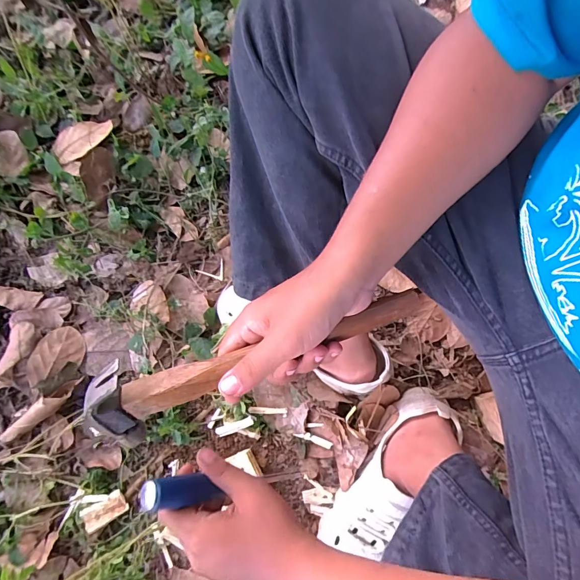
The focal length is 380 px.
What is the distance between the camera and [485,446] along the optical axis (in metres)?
0.564

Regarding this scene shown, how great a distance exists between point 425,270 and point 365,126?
0.449 ft

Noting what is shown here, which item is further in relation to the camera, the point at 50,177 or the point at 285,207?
the point at 50,177

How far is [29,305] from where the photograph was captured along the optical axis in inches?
23.54

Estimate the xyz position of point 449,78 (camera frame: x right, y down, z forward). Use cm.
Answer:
(11.6, -15.3, 27.7)

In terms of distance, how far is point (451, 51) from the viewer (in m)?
0.282

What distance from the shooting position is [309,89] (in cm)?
31.5

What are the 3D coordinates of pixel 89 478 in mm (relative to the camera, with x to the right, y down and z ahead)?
(-276, 259, 531)

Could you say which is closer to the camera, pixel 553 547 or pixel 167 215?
pixel 553 547

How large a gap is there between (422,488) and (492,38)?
437 mm

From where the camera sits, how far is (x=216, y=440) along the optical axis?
578 millimetres

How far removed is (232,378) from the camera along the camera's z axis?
0.940ft

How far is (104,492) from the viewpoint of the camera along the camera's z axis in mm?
532

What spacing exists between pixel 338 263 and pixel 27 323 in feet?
1.740

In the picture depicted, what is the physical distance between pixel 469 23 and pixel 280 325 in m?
0.258

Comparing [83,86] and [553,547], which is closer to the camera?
[553,547]

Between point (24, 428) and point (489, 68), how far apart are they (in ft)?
2.201

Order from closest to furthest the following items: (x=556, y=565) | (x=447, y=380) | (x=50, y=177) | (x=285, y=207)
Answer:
(x=556, y=565) < (x=285, y=207) < (x=447, y=380) < (x=50, y=177)

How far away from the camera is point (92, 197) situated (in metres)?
0.634

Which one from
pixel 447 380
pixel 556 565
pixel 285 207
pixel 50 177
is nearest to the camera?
pixel 556 565

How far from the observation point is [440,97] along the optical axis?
10.97 inches

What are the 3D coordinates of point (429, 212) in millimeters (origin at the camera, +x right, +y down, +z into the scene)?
(106, -59, 292)

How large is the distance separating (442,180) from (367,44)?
13.1cm
